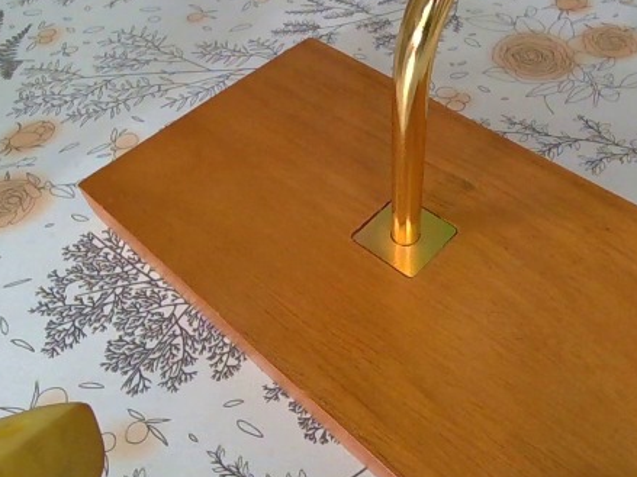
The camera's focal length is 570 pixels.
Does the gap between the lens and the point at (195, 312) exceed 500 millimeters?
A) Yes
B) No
B)
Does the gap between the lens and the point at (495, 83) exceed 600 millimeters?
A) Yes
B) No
B)
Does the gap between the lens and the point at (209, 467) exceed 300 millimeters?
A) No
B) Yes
A)
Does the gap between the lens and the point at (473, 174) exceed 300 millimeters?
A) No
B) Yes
A)
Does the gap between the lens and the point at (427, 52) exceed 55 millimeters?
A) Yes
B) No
A)
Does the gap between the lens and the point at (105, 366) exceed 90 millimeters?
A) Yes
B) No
A)
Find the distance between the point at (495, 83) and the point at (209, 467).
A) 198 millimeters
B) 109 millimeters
A)
